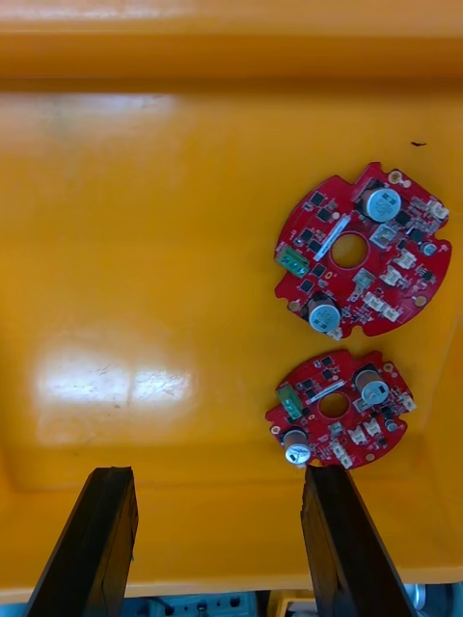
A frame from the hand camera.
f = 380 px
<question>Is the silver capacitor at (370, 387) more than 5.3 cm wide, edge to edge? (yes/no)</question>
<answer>no</answer>
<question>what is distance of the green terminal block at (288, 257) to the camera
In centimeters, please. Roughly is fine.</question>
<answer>around 19 cm</answer>
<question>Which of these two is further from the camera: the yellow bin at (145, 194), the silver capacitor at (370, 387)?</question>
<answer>the silver capacitor</answer>
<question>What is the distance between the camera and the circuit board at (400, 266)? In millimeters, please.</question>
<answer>around 197 mm</answer>
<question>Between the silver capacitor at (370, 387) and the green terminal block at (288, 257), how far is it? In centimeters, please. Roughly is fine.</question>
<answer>around 10 cm</answer>
